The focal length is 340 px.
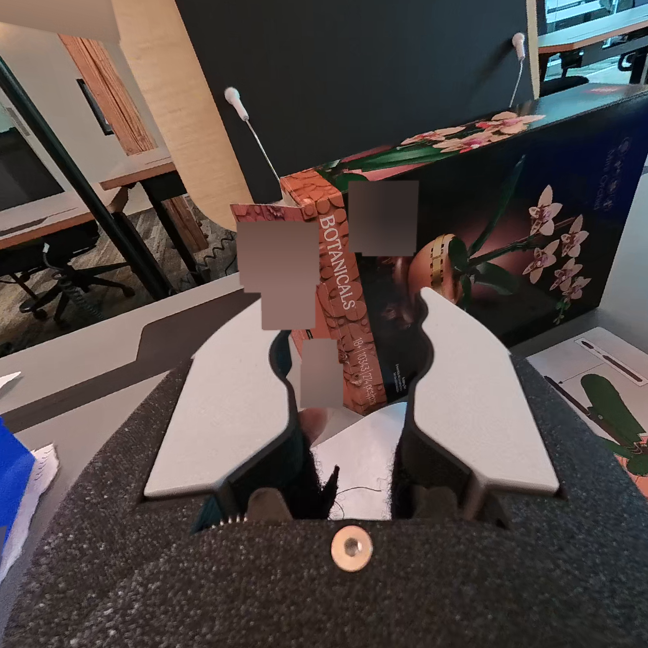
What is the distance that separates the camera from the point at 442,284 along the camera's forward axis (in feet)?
0.778

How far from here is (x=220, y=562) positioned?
51mm

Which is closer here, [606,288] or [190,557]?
[190,557]

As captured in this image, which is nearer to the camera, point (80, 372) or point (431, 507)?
point (431, 507)

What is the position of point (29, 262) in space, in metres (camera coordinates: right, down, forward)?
(-1.181, -0.252, 1.477)

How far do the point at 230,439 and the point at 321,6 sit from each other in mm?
312

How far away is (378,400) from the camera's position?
29.1 centimetres

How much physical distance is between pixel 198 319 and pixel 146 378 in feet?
0.356

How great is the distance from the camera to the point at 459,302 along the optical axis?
0.252m

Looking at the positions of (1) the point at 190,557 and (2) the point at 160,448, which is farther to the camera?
(2) the point at 160,448

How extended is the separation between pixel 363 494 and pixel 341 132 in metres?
0.283

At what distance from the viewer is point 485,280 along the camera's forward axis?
247 millimetres

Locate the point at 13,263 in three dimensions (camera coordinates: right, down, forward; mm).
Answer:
(-1235, -247, 1471)

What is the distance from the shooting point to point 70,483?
0.327m

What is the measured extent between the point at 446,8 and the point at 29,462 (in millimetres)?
548

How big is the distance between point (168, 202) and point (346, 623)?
2.735 metres

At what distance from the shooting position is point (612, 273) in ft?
1.135

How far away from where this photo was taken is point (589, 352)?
0.279m

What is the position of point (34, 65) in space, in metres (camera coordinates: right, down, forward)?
(-2.943, -2.670, 3.672)

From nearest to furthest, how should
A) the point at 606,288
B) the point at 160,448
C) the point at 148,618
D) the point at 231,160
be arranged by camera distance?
the point at 148,618
the point at 160,448
the point at 231,160
the point at 606,288

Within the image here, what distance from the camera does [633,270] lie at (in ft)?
1.117

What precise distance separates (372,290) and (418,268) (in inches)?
1.40

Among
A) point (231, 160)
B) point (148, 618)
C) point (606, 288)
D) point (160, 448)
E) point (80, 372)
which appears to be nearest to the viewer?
point (148, 618)
